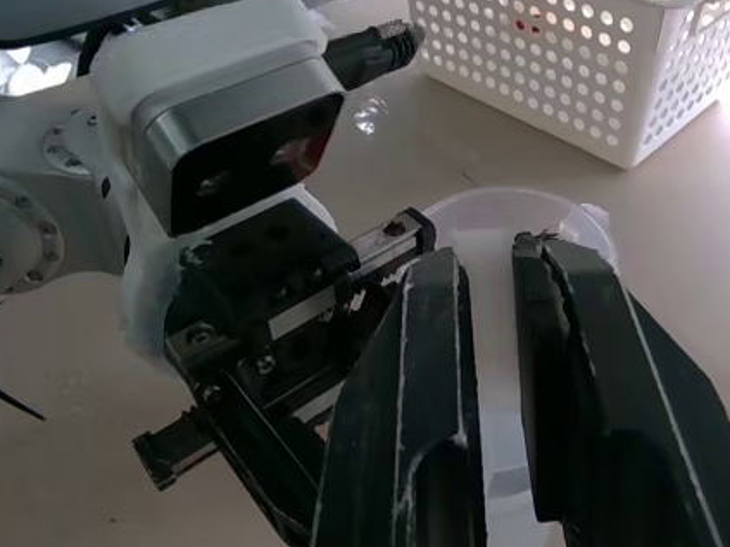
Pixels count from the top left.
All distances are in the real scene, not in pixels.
**Question:** Pixel <691, 301> from pixel <468, 37>, distance?
**Answer:** About 0.25 meters.

**Question:** If you measured from the camera, would pixel <506, 289> or pixel <468, 37> be closer?
**Answer:** Pixel <506, 289>.

**Question:** Pixel <323, 513> and pixel <64, 270>: distance?
**Answer:** About 0.22 meters.

**Question:** In three-dimensional space, how far apart are pixel <506, 289> and pixel <73, 387>?
**Answer:** About 0.34 meters.

